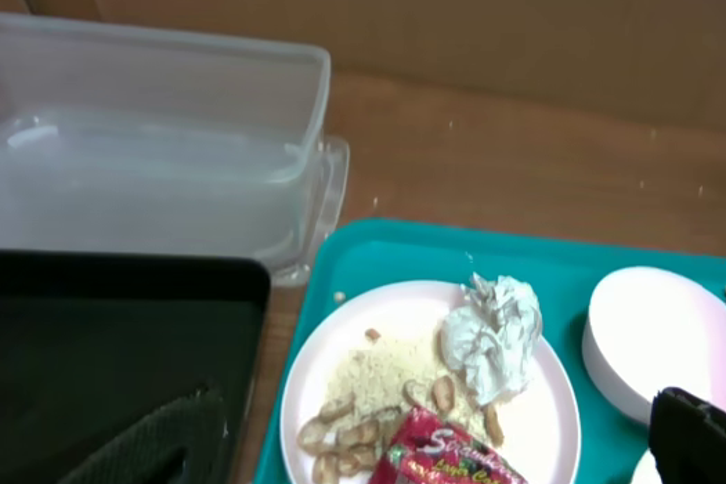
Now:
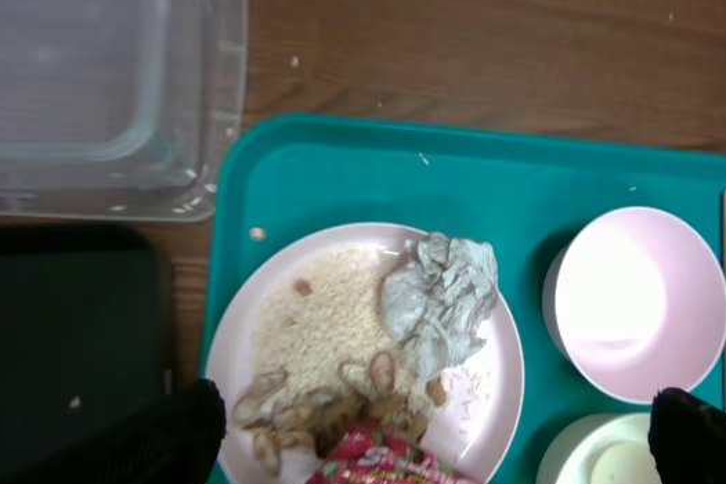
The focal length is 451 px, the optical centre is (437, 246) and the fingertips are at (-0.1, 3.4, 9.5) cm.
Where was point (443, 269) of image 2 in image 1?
[492, 296]
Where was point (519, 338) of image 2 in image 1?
[566, 374]
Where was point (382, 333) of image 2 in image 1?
[441, 367]
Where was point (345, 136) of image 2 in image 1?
[409, 237]
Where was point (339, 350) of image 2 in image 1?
[403, 376]
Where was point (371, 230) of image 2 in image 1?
[431, 288]
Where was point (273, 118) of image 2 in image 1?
[358, 220]
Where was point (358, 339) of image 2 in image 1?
[420, 370]
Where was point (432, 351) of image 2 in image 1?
[489, 368]
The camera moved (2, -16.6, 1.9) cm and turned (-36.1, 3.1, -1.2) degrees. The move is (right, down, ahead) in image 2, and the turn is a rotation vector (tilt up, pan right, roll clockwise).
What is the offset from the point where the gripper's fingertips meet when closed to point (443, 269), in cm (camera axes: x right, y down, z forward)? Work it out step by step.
Match in image 1: (492, 296)
Lens distortion: small
Without the rotation = (492, 296) rotated by (36.1, -3.1, 1.2) degrees = (475, -10)
Shift in y = -10 - 269 = -279 px
Pixels from centre = -10 - 246 = -256 px
Depth = (focal length * move down - pixels from centre * move ahead) / shift = (451 * (-16.6) - (-256) * 1.9) / (-279) = (-7486.6 - (-486.4)) / (-279) = -7000.2 / (-279) = 25.1 cm
Right of the camera = (x - centre x) * depth / focal length = (443 - 437) * 25.1 / 451 = 0.3 cm
Down from the camera = (y - centre y) * depth / focal length = (269 - 246) * 25.1 / 451 = 1.3 cm
From the fingertips = (right, down, depth) - fingertips = (0.3, 1.3, 25.1) - (-0.1, 3.4, 9.5) = (0.4, -2.1, 15.6) cm
Between the fingers? no
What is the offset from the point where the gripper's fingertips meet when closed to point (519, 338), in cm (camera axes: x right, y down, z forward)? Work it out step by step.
Match in image 1: (566, 374)
Lens distortion: small
Without the rotation = (566, 374) rotated by (36.1, -3.1, 1.2) degrees = (542, 82)
Shift in y = 82 - 338 = -256 px
Pixels from centre = 82 - 246 = -164 px
Depth = (focal length * move down - pixels from centre * move ahead) / shift = (451 * (-16.6) - (-164) * 1.9) / (-256) = (-7486.6 - (-311.6)) / (-256) = -7175 / (-256) = 28.0 cm
Right of the camera = (x - centre x) * depth / focal length = (519 - 437) * 28.0 / 451 = 5.1 cm
Down from the camera = (y - centre y) * depth / focal length = (338 - 246) * 28.0 / 451 = 5.7 cm
From the fingertips = (right, down, depth) - fingertips = (5.1, 5.7, 28.0) - (-0.1, 3.4, 9.5) = (5.2, 2.3, 18.5) cm
Between the fingers? no
